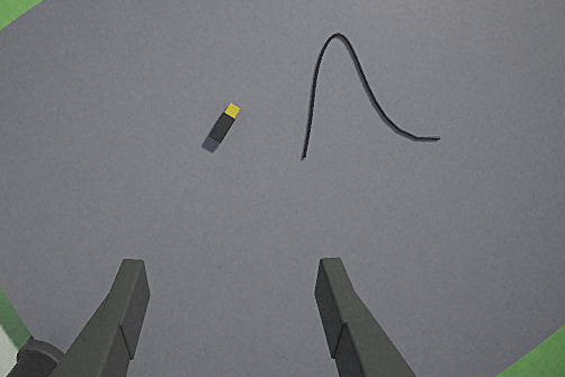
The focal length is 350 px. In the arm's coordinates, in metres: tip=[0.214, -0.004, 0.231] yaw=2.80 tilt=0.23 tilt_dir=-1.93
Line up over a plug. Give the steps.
Plug: pixel (224, 123)
Going straight down, the gripper lands at: (231, 178)
Offset right in the image ≈ -0.007 m
Offset up in the image ≈ 0.057 m
Image right, in the arm's axes = (cos(yaw), sin(yaw)) = (cos(2.80), sin(2.80)) = (-0.942, 0.335)
Image up, in the arm's axes = (-sin(yaw), cos(yaw)) = (-0.335, -0.942)
Move = offset right · image right + offset up · image up = -0.007 · (-0.942, 0.335) + 0.057 · (-0.335, -0.942) = (-0.013, -0.056) m
Goal = tip + move = (0.214, -0.004) + (-0.013, -0.056) = (0.201, -0.060) m
Distance to move = √((-0.013)² + (-0.056)²) = 0.057 m
Already lined up (within 0.02 m)? 0.057 ≥ 0.02, so no
